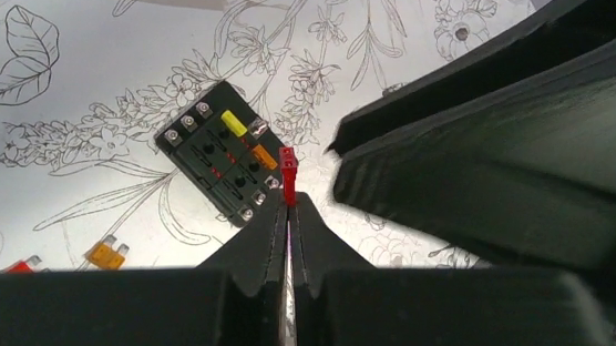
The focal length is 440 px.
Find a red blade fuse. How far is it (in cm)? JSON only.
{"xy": [287, 159], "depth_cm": 13.8}
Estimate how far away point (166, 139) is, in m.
0.288
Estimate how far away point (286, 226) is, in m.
0.109
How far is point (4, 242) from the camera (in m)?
0.236
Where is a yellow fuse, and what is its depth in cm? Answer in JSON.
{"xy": [228, 118], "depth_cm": 28.7}
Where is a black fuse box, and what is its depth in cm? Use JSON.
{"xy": [218, 140], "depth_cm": 28.9}
